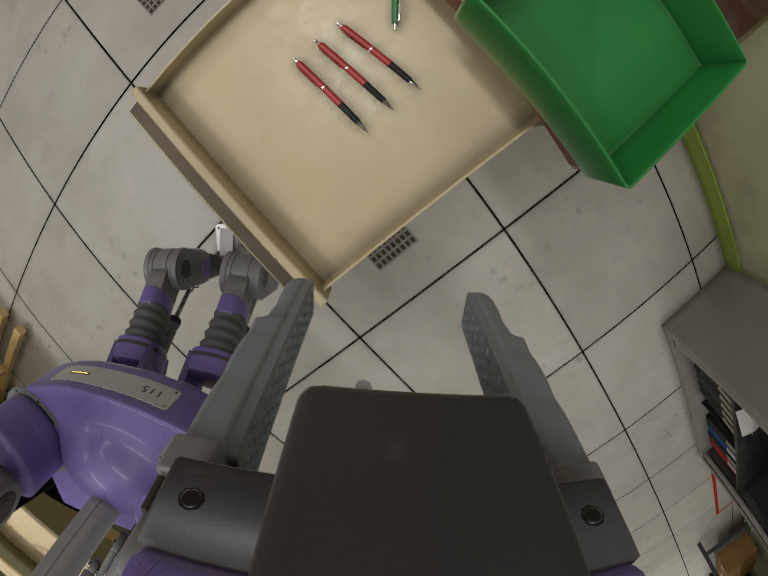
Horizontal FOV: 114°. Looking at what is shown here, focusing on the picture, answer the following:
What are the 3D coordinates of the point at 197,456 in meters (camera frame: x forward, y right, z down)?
(0.067, -0.038, 0.034)

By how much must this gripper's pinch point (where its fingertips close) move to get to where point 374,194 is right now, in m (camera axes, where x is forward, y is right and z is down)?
(0.331, -0.015, -0.130)

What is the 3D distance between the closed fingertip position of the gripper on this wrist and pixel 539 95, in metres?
0.296

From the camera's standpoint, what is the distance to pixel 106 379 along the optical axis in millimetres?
455

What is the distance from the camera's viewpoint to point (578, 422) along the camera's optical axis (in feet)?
4.838

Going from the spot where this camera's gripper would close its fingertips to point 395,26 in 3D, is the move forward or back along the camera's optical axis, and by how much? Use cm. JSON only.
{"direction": "forward", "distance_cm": 24.2}

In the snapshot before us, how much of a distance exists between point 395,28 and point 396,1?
0.125ft

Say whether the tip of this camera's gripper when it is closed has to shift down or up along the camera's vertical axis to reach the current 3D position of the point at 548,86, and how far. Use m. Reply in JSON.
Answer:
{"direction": "up", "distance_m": 0.189}

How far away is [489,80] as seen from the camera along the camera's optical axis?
0.441m

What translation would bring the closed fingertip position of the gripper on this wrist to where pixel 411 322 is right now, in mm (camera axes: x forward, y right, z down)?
(1123, 90, 109)

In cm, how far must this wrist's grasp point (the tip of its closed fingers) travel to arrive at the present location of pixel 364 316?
112.2

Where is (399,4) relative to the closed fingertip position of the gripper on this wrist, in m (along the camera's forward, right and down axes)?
(0.228, 0.017, -0.363)

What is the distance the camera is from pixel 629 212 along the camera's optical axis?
113.6 cm

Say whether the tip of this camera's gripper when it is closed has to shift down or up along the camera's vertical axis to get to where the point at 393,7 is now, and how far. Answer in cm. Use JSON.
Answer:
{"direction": "up", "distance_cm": 35.9}

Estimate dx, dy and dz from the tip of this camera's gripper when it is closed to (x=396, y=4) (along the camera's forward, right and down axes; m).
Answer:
(0.228, 0.013, -0.363)

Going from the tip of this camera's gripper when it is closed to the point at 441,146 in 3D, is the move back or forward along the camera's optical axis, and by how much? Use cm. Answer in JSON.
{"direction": "forward", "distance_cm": 30.7}

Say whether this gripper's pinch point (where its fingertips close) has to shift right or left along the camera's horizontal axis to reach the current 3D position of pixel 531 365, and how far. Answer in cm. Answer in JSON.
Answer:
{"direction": "right", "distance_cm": 4.4}

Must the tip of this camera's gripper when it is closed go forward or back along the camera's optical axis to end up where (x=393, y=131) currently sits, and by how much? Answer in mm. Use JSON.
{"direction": "forward", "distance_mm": 300}
